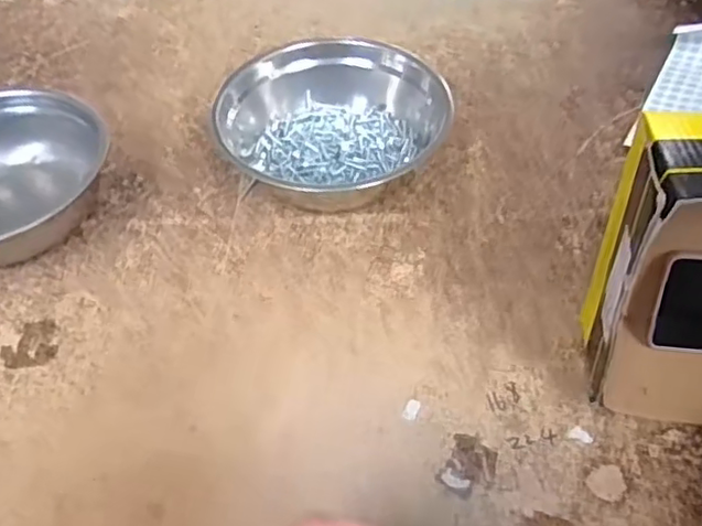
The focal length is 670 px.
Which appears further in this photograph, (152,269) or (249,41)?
(249,41)

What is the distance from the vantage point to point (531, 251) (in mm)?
573

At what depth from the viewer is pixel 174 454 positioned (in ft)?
1.532

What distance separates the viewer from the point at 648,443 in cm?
45.3

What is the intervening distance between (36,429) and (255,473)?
16.6cm

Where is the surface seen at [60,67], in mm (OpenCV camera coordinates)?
(-338, -225, 794)

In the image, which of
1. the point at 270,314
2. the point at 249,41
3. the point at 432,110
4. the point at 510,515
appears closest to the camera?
the point at 510,515

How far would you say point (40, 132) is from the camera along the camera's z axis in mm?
651

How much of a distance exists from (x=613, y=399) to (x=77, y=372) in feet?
1.326

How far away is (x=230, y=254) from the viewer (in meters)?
0.586

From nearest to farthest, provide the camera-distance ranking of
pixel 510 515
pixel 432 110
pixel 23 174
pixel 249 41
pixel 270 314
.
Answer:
pixel 510 515 < pixel 270 314 < pixel 432 110 < pixel 23 174 < pixel 249 41

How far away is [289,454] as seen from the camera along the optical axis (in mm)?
462

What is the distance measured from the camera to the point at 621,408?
473 millimetres

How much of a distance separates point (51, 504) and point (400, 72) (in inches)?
17.65

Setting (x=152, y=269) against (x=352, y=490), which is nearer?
(x=352, y=490)

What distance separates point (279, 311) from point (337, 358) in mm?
68

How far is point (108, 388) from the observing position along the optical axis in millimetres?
503

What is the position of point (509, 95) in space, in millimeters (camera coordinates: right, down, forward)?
(171, -178, 722)

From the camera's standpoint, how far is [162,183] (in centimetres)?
65.2

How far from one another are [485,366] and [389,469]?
0.367ft

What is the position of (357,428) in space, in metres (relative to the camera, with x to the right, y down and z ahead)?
(0.005, 0.119, 0.473)

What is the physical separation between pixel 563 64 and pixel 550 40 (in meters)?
0.046

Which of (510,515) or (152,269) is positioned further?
(152,269)
